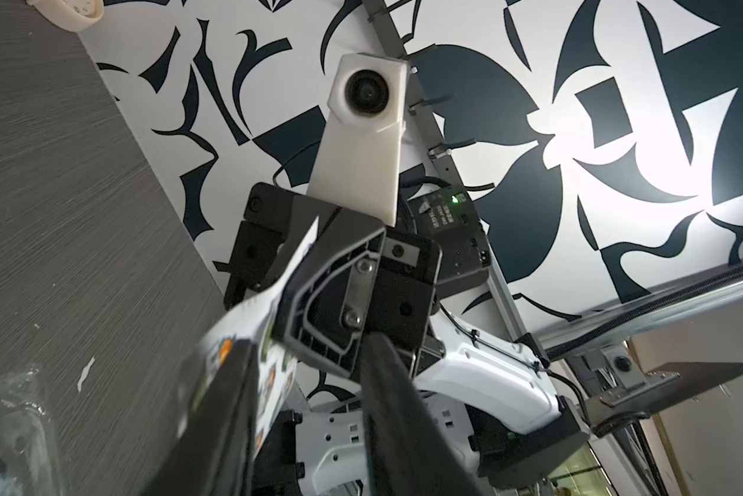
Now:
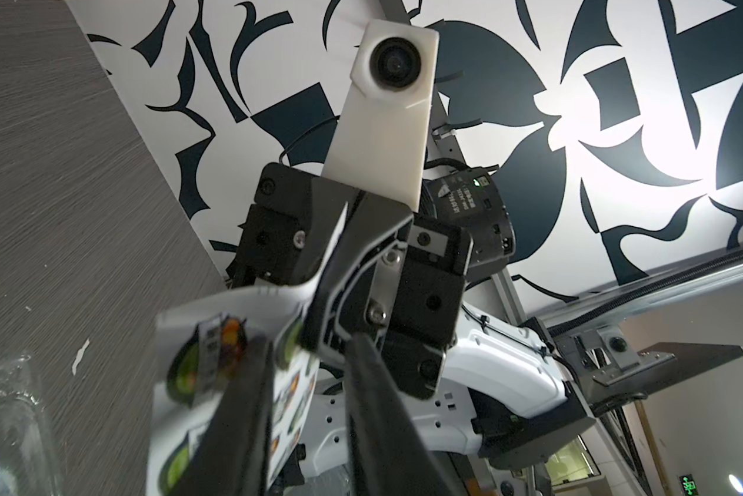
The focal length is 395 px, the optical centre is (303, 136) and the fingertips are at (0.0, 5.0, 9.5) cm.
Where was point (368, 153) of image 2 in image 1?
[346, 173]
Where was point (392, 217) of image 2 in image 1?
[364, 229]
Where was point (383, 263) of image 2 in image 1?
[357, 272]
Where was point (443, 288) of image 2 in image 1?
[414, 295]
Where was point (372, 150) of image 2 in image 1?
[349, 170]
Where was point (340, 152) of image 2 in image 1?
[321, 173]
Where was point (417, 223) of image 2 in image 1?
[390, 236]
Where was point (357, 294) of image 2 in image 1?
[331, 299]
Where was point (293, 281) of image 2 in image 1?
[267, 284]
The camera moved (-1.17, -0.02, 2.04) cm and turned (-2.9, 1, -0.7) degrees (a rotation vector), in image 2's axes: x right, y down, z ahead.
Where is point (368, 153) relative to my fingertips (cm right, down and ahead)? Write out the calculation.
Same point in image 1: (346, 173)
Lens distortion: small
With the camera's turn undone = (346, 173) rotated by (2.9, -1, 0.7) degrees = (339, 153)
Parallax in x = 339 - 368 = -29 px
Pixels from centre = 339 - 303 = 36 px
Depth = (focal length * move right - pixels from centre * move ahead) / parallax = (395 * (-1.17) - 36 * 2.04) / (-29) = (-462.15 - 73.44) / (-29) = -535.59 / (-29) = 18.5 cm
Right of the camera = (x - centre x) * depth / focal length = (368 - 303) * 18.5 / 395 = 3.0 cm
Down from the camera = (y - centre y) * depth / focal length = (153 - 136) * 18.5 / 395 = 0.8 cm
From the fingertips = (right, down, depth) - fingertips = (3.0, 0.8, 18.5) - (0.0, 5.0, 9.5) = (3.0, -4.2, 9.0) cm
Between the fingers? no
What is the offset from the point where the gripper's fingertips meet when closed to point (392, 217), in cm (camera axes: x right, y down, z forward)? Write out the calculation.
Same point in image 1: (364, 229)
Lens distortion: small
With the camera's turn undone = (364, 229) rotated by (2.9, -1, 0.7) degrees = (355, 209)
Parallax in x = 355 - 392 = -37 px
Pixels from centre = 355 - 303 = 52 px
Depth = (focal length * move right - pixels from centre * move ahead) / parallax = (395 * (-1.17) - 52 * 2.04) / (-37) = (-462.15 - 106.08) / (-37) = -568.23 / (-37) = 15.4 cm
Right of the camera: about 3.5 cm
Down from the camera: about 3.0 cm
From the fingertips = (right, down, depth) - fingertips = (3.5, 3.0, 15.4) - (0.0, 5.0, 9.5) = (3.5, -2.0, 5.9) cm
Between the fingers? no
